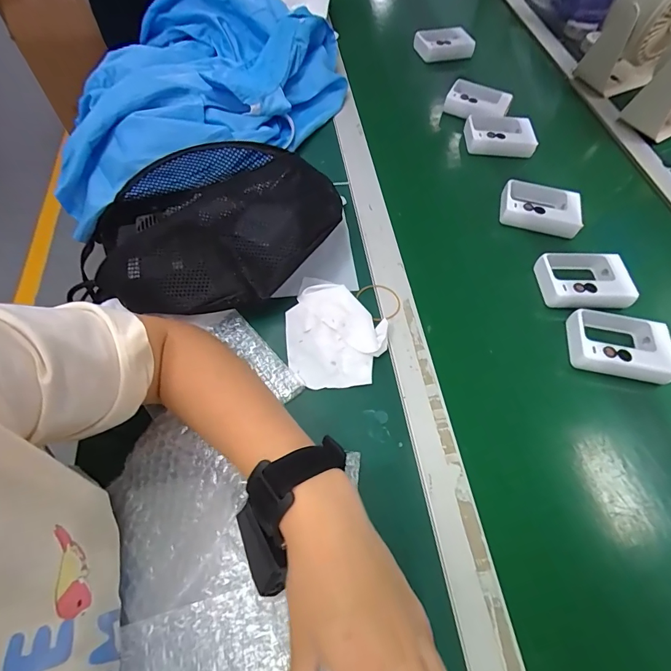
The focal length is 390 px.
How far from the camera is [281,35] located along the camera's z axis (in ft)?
1.751

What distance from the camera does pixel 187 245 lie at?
390 mm

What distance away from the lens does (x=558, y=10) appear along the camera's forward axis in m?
0.764

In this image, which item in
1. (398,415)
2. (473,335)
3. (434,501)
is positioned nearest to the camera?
(434,501)

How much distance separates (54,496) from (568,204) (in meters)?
0.603

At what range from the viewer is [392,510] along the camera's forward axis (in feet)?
1.091

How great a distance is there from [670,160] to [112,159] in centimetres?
77.4

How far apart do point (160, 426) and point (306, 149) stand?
0.425m

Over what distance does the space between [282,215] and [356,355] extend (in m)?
0.164

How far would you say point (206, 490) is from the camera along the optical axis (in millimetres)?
294

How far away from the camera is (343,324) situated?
1.334ft

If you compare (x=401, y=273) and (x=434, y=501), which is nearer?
(x=434, y=501)

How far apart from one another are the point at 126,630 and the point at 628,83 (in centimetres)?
98.8

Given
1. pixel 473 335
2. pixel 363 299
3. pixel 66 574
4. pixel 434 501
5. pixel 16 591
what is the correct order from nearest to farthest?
pixel 16 591 → pixel 66 574 → pixel 434 501 → pixel 363 299 → pixel 473 335

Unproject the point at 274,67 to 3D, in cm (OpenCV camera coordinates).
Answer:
(-8.8, -38.5, 56.4)

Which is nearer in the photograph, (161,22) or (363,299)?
(363,299)

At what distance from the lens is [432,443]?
360 millimetres

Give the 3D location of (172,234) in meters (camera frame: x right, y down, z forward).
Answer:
(-0.159, -0.099, 0.384)

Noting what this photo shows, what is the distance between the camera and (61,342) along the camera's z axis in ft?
0.764

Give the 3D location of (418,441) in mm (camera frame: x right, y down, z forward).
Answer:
(76, 98, 361)

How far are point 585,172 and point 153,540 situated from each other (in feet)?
2.894

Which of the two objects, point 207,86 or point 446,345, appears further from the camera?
point 446,345

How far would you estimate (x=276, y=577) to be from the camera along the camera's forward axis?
0.812ft
